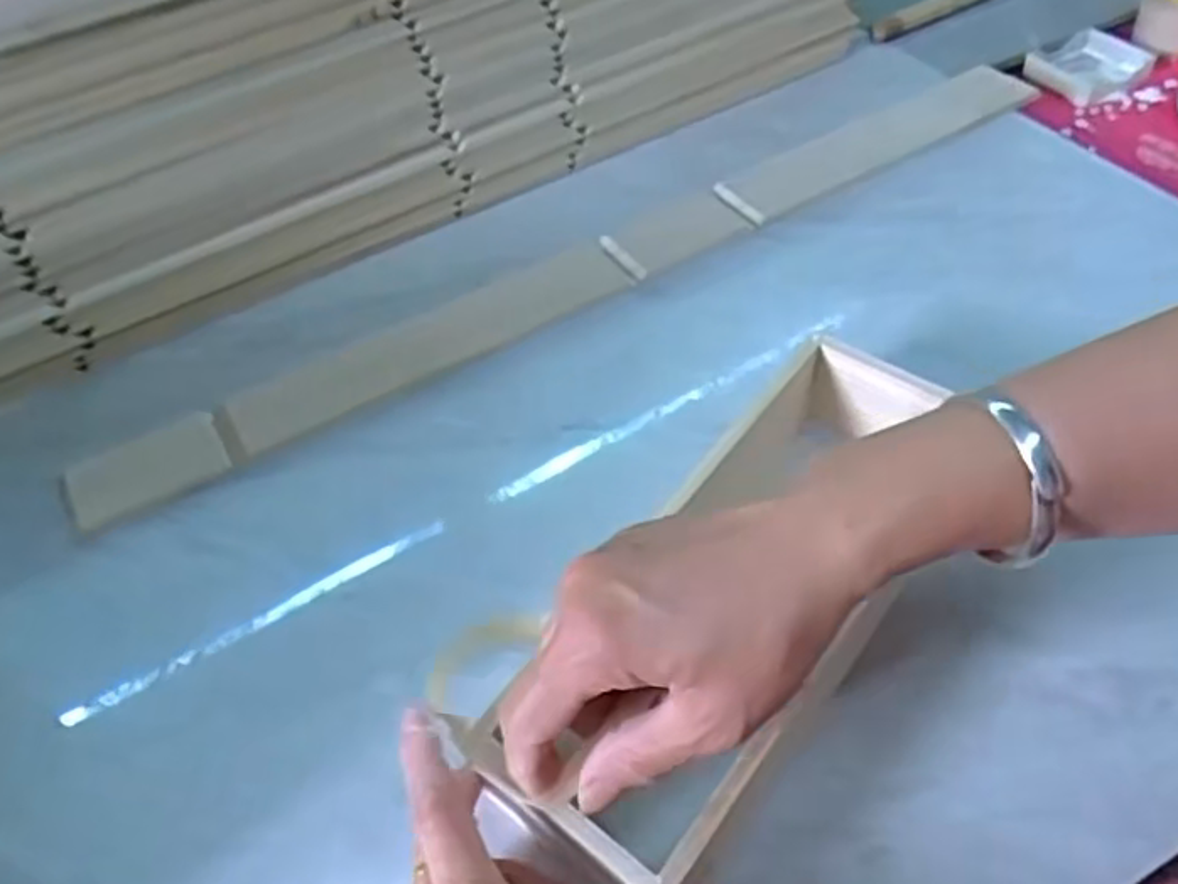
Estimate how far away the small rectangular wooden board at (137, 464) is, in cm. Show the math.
Endpoints: (68, 505), (222, 439)
True span ≈ 10.0 cm
Span in the image = √((222 − 68)² + (505 − 439)²) = 168 px
Focal length ≈ 950 px
Distance = focal length × true span ÷ span in the image = 950 × 10.0 ÷ 168 = 56.5 cm
